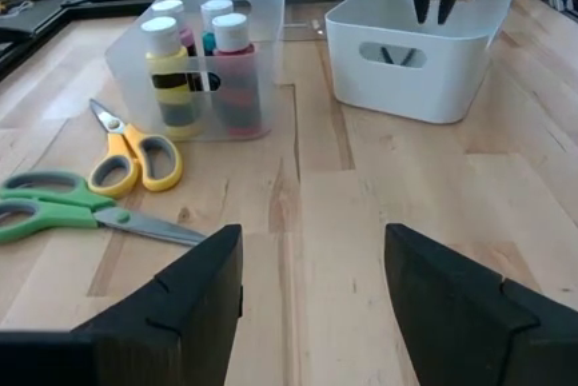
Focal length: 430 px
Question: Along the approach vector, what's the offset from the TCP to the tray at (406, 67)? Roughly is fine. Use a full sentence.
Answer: Looking down the gripper's axis, the fingertips are behind the tray by 265 millimeters.

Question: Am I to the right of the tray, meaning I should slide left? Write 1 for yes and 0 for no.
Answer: 0

